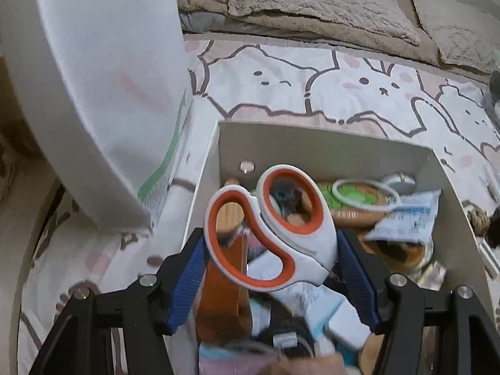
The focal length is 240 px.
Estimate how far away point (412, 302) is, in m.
0.06
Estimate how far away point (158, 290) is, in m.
0.07
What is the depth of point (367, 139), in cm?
25.7
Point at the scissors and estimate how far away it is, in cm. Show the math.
Location: (307, 249)
Endpoints: (212, 259), (329, 212)
Apparent span = sqrt((329 - 212)**2 + (259 - 212)**2) = 126 px
Actual span ~ 6.0 cm
Depth = focal length * actual span / apparent span = 240 * 6.0 / 126 = 11.4 cm
